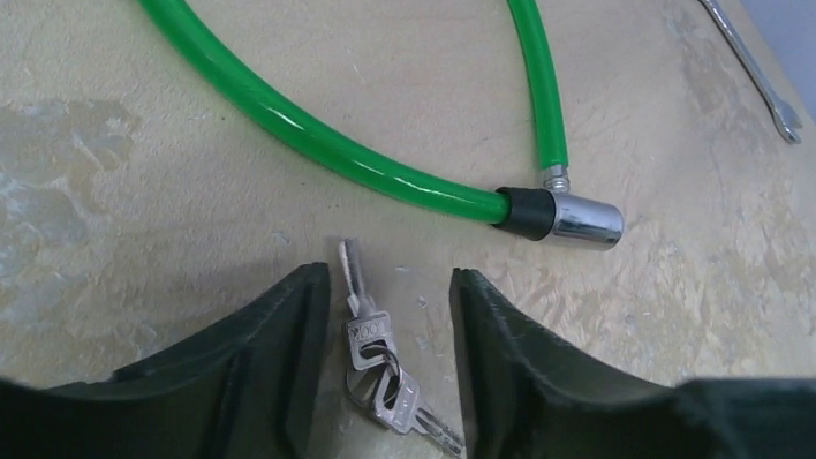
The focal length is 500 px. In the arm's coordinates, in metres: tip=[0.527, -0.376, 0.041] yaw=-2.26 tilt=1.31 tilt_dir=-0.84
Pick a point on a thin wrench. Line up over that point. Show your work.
Thin wrench: pixel (743, 43)
Going straight down, the gripper lands at: (362, 290)
Offset right in the picture ≈ 0.325 m
Offset up in the picture ≈ 0.243 m
Picture right, in the arm's axes = (cos(yaw), sin(yaw)) = (cos(-2.26), sin(-2.26)) = (-0.636, -0.772)
Picture up, in the arm's axes = (-sin(yaw), cos(yaw)) = (0.772, -0.636)
Move = offset right * picture right + offset up * picture up = 0.325 * (-0.636, -0.772) + 0.243 * (0.772, -0.636) = (-0.019, -0.405) m
New position = tip + move = (0.527, -0.376) + (-0.019, -0.405) = (0.508, -0.781) m
Length of the move = sqrt((-0.019)^2 + (-0.405)^2) = 0.405 m
Already lined up (within 0.02 m)? 0.405 >= 0.02, so no
